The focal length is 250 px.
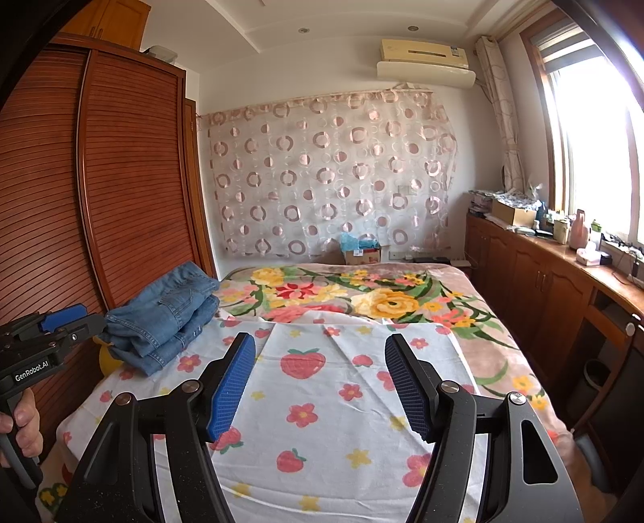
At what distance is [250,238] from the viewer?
7.502 feet

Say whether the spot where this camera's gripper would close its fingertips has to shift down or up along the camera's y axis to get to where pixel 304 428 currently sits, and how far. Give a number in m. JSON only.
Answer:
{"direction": "down", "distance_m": 0.163}

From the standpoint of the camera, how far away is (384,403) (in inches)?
13.14

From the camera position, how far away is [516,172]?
1.43 m

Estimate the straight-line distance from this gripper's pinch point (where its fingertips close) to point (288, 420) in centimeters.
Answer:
24.4

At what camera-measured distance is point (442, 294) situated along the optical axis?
1183 millimetres

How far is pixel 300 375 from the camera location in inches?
15.71

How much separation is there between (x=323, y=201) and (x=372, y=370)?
1850 mm

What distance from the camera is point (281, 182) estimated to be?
6.738ft

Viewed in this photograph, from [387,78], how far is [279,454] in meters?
2.34

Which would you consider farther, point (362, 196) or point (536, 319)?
point (362, 196)

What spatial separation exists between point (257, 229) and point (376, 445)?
85.61 inches

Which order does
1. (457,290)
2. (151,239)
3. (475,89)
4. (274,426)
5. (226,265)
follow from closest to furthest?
1. (274,426)
2. (151,239)
3. (457,290)
4. (475,89)
5. (226,265)

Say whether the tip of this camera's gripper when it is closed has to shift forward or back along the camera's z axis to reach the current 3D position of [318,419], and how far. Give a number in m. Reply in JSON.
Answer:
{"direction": "forward", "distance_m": 0.179}

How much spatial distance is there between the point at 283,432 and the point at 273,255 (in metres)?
2.10

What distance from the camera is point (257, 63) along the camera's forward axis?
5.404 feet

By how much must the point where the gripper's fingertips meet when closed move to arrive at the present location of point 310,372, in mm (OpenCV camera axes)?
(-17, 124, 278)

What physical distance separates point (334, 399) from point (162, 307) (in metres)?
0.38

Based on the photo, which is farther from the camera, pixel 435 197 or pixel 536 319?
pixel 435 197

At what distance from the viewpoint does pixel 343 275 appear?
147.1 cm

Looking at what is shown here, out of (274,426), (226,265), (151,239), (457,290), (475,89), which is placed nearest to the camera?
(274,426)

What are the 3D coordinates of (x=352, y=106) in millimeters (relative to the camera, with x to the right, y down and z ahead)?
(257, -1371, 1743)

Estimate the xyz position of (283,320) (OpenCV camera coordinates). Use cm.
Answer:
(-16.0, 19.0, 109.3)

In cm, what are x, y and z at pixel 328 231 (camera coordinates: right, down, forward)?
(6.5, -37.5, 217.3)

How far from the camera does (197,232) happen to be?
134.2cm

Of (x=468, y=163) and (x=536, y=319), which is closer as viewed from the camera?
(x=536, y=319)

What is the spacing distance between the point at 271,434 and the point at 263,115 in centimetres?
223.9
